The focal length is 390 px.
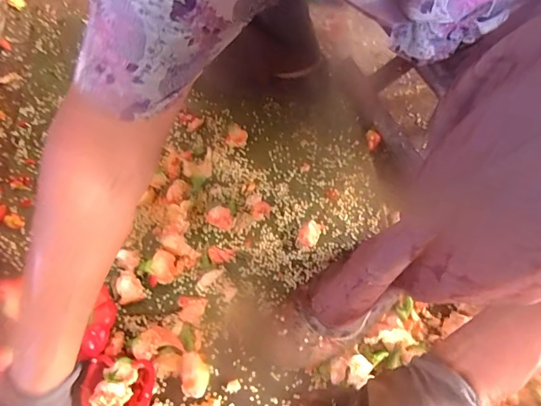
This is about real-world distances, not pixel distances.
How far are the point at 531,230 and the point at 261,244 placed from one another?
15.76 inches

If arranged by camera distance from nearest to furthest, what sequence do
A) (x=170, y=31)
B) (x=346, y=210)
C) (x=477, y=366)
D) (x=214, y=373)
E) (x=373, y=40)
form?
(x=170, y=31)
(x=477, y=366)
(x=214, y=373)
(x=346, y=210)
(x=373, y=40)

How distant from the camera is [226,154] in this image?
60.3cm

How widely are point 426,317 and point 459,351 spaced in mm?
205

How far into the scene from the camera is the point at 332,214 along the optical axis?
563mm

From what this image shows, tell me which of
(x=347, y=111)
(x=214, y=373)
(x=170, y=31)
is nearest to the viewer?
(x=170, y=31)

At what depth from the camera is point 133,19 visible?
223 mm

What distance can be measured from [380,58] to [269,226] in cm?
40.7

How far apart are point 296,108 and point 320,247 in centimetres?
24.5

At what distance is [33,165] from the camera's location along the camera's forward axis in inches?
23.01

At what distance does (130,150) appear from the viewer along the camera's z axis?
0.280 m

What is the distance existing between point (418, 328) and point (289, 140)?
0.331 metres

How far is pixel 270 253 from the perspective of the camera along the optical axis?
1.744ft

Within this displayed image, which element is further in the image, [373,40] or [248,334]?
[373,40]

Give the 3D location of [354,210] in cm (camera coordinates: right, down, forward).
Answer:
(12.0, 1.3, 56.6)

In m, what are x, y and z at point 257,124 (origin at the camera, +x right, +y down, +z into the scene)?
(-0.023, -0.122, 0.633)

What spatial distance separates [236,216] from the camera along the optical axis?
55.1 cm

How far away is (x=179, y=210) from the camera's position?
20.68 inches

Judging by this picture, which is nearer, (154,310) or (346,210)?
(154,310)

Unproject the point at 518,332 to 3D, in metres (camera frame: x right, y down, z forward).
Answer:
(0.187, 0.100, 0.294)

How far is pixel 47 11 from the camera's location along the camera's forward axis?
757 mm

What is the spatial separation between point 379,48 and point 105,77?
62.7 centimetres

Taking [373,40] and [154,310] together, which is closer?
[154,310]
